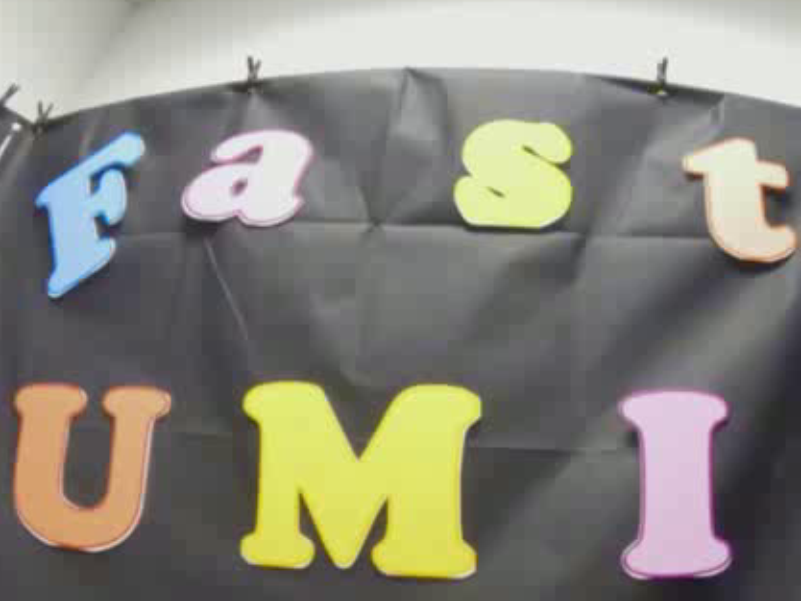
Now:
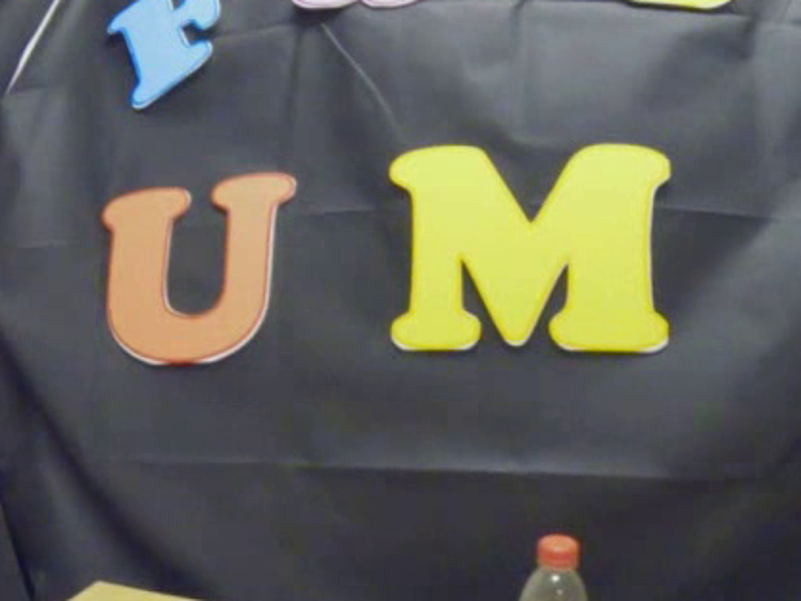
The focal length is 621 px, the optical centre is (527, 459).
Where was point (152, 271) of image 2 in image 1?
[52, 462]
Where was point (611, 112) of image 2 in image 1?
[436, 349]
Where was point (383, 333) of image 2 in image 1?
[234, 547]
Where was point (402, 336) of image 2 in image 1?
[249, 552]
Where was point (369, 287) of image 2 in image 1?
[224, 504]
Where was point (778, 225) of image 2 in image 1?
[582, 457]
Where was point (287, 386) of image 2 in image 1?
[156, 581]
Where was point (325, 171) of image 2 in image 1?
[195, 391]
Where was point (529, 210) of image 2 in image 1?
[356, 447]
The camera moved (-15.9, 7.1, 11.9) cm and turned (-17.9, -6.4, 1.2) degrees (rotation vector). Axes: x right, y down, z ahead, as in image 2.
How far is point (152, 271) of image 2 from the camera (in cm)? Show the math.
In image 1: (52, 462)
Lens distortion: too large to triangulate
Depth by eye ≈ 75.0 cm
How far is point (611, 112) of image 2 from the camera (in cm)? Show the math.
In image 1: (436, 349)
Lens distortion: too large to triangulate
Depth by eye ≈ 69.0 cm
